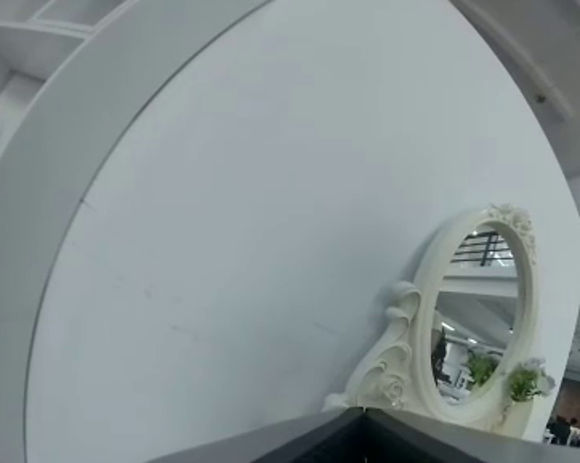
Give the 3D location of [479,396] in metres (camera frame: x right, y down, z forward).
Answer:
(0.555, 0.486, 0.464)

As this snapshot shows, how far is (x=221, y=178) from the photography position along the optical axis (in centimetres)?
57.4

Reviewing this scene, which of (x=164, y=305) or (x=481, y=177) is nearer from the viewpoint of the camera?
(x=164, y=305)

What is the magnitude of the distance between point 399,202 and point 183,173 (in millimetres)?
523

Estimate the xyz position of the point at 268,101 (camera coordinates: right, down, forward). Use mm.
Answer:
(-66, -330, 629)

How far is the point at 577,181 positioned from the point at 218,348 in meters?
5.908

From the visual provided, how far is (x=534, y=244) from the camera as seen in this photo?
21.63 inches

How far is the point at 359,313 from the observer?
527 mm

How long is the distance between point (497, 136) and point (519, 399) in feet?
3.162

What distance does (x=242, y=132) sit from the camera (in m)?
0.604

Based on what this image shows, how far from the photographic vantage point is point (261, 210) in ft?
1.852

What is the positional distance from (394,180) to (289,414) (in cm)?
64.4

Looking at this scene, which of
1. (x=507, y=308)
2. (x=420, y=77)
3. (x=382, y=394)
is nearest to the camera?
(x=382, y=394)

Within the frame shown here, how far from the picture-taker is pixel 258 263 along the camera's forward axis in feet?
1.764

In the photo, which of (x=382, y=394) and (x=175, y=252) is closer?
(x=382, y=394)

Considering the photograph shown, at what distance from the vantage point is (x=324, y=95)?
651 millimetres

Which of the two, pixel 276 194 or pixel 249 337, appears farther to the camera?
pixel 276 194

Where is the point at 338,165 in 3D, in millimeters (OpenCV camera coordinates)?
(114, -165, 605)

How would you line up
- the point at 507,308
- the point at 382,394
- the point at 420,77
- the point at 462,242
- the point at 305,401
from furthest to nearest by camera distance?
the point at 420,77 > the point at 507,308 > the point at 462,242 > the point at 305,401 > the point at 382,394

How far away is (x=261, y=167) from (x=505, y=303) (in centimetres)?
87.1

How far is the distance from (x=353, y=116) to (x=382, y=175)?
0.604 feet

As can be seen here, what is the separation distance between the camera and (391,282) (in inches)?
21.62

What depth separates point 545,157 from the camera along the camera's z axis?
78.6cm
